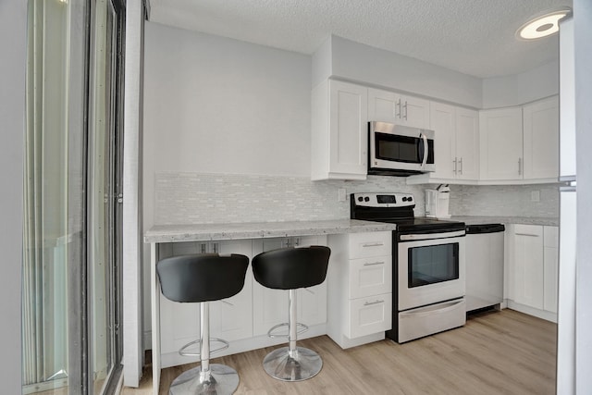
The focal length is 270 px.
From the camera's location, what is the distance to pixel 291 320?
1.92 m

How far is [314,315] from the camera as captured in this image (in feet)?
7.80

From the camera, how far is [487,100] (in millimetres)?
3125

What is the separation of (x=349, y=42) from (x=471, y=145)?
6.19 ft

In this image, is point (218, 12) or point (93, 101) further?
point (218, 12)

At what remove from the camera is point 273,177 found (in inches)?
95.6

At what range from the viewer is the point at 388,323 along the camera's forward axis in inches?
87.4

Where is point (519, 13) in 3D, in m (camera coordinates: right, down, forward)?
(1.69, -1.39, 2.04)

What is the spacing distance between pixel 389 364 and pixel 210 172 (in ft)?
6.52

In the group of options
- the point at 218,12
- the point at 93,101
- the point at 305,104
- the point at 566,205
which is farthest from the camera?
the point at 305,104

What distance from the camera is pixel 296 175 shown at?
253 cm

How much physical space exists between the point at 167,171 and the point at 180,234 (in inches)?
29.0

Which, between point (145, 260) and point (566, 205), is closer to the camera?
point (566, 205)

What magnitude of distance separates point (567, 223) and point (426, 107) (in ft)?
7.36

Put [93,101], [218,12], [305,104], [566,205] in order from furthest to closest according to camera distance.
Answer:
1. [305,104]
2. [218,12]
3. [93,101]
4. [566,205]

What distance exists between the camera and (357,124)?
2.46m

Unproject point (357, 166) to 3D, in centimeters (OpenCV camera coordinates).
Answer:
(56, -29, 246)

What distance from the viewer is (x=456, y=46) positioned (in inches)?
97.8

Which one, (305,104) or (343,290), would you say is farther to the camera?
(305,104)

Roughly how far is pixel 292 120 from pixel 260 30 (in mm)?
768

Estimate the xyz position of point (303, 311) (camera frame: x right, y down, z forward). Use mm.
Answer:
(68, 987, 2346)

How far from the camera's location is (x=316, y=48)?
8.21 feet

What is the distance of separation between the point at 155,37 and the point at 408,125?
2353mm
